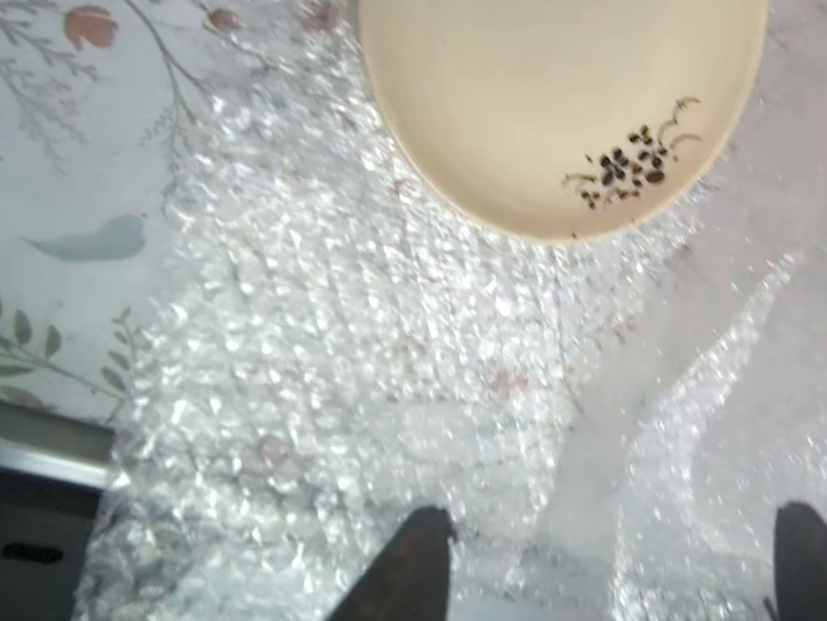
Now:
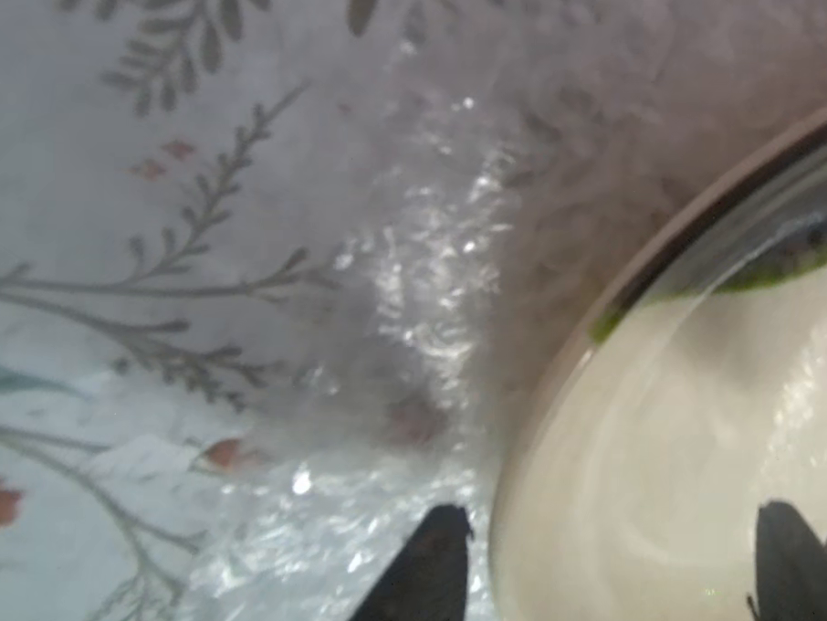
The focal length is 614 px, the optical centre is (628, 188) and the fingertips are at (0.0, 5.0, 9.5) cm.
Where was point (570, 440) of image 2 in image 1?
out of view
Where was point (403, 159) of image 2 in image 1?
out of view
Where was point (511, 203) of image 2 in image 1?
out of view
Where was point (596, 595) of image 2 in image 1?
[447, 151]
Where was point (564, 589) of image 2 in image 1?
[424, 136]
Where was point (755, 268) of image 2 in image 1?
out of view
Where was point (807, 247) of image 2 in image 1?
out of view
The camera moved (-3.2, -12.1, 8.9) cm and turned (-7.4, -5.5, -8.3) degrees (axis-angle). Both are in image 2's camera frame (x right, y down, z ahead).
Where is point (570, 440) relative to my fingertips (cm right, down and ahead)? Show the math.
Match in image 1: out of view, so can't triangulate
Estimated depth ≈ 8.9 cm
Right of the camera ≈ -0.8 cm
Down from the camera ≈ 3.4 cm
From the fingertips = (right, down, depth) − fingertips = (-0.8, 3.4, 8.9) − (0.0, 5.0, 9.5) = (-0.8, -1.6, -0.6) cm
Would the fingertips close on that exact spot? maybe
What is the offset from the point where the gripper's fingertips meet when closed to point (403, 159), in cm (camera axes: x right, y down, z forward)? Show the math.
Match in image 1: out of view, so can't triangulate
Estimated depth ≈ 7.6 cm
Right of the camera = (x − centre x) × depth / focal length = (403 − 628) × 7.6 / 614 = -2.8 cm
Down from the camera = (y − centre y) × depth / focal length = (159 − 188) × 7.6 / 614 = -0.4 cm
From the fingertips = (right, down, depth) − fingertips = (-2.8, -0.4, 7.6) − (0.0, 5.0, 9.5) = (-2.8, -5.4, -1.9) cm
Would the fingertips close on that exact spot? no
